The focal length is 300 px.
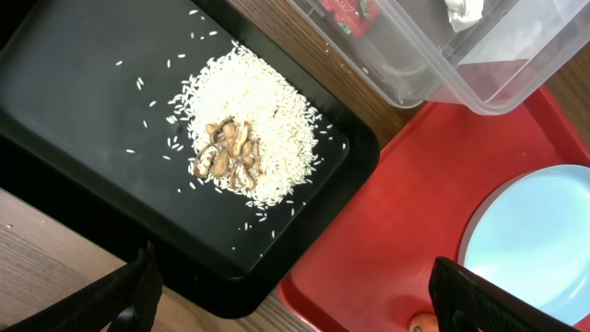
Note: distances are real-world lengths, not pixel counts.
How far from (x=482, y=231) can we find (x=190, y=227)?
0.903 ft

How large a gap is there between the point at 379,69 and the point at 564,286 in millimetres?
319

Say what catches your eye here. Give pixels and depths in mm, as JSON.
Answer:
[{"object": "black tray", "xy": [83, 83], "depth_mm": 220}]

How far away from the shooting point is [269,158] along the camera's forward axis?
0.779ft

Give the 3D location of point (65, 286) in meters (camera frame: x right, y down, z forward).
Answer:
(-0.194, 0.101, 0.249)

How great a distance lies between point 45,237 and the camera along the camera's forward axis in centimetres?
23.9

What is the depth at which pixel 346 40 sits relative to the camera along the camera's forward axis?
235 mm

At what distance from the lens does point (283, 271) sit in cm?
23.4

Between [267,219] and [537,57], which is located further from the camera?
[267,219]

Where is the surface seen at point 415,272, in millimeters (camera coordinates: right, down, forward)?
(118, 105, 294)

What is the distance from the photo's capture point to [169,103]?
23.0cm

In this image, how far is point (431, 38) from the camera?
9.82 inches

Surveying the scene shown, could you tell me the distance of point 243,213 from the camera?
0.840ft

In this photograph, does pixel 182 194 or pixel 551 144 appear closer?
pixel 182 194

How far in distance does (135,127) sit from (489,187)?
1.058 ft

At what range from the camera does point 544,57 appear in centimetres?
16.3

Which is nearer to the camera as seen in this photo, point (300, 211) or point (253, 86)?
point (253, 86)

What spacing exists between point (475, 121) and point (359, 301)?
0.202 m
